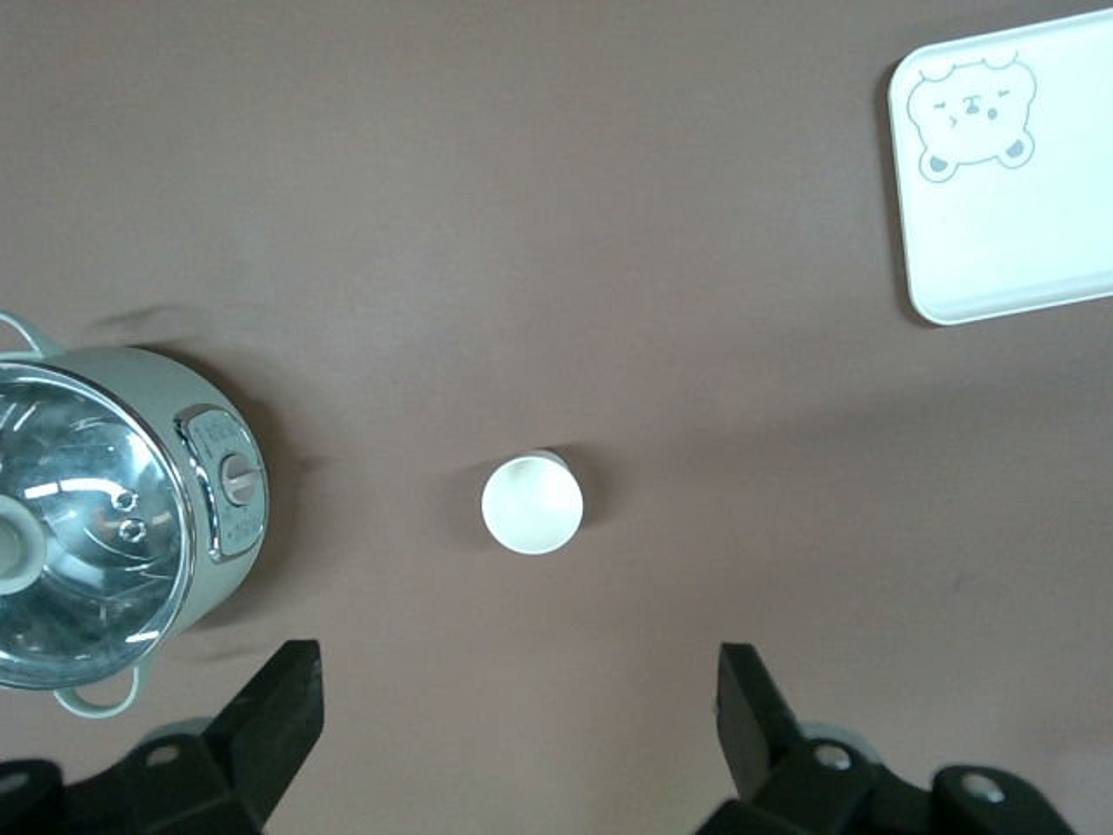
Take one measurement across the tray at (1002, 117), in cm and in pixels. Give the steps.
Real size ≈ 21.8 cm
Edges: (998, 34), (1026, 309)
Size in the image = sqrt((1026 - 998)^2 + (309 - 34)^2) = 276 px
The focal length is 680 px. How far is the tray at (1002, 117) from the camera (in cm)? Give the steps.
Distance = focal length * real size / size in the image = 680 * 21.8 / 276 = 53.7 cm
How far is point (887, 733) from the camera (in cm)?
61.9
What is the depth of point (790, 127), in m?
0.55
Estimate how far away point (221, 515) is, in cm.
49.4
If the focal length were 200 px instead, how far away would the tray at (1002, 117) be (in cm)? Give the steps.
Distance = focal length * real size / size in the image = 200 * 21.8 / 276 = 15.8 cm
